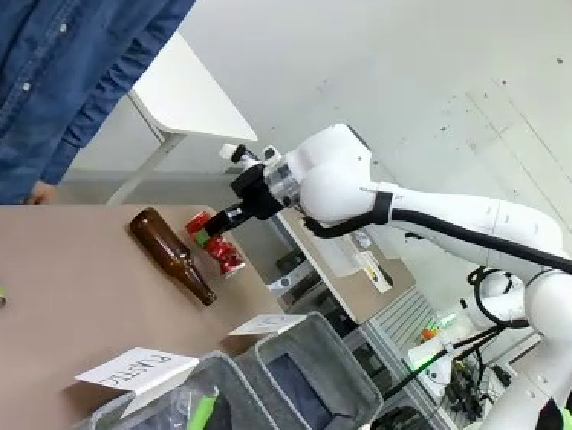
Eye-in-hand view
Question: What's the distance from my viewpoint to the surface at (398,170)?
A. 1.76 m
B. 0.90 m
C. 3.41 m
Answer: C

Question: Camera-to-surface at (422,120) range?
A. 11.95 m
B. 6.29 m
C. 3.31 m
Answer: C

Question: Quick one: depth of the surface at (343,29)?
A. 1.72 m
B. 3.01 m
C. 0.98 m
D. 0.56 m
Answer: B

Question: In this picture, how far from the camera is the surface at (346,19)?
A. 1.77 m
B. 2.91 m
Answer: B

